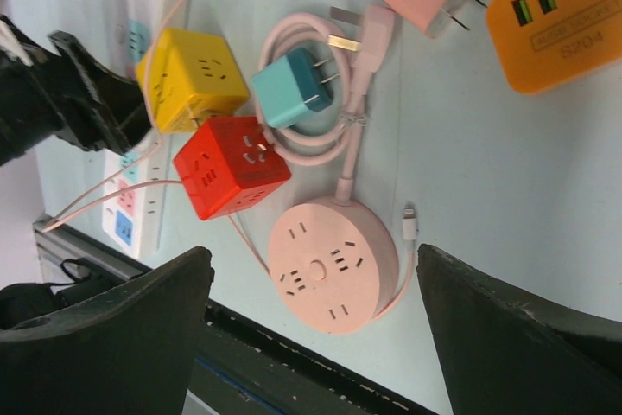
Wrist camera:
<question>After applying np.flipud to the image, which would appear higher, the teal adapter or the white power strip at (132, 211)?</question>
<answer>the white power strip</answer>
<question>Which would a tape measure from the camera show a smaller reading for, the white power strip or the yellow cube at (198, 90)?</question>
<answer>the yellow cube</answer>
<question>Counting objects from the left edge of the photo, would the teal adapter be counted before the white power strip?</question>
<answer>no</answer>
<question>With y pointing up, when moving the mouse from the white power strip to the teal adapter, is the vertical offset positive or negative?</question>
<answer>positive</answer>
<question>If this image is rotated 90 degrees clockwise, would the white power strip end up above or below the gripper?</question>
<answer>above</answer>
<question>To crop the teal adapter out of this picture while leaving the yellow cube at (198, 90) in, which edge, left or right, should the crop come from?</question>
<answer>right</answer>
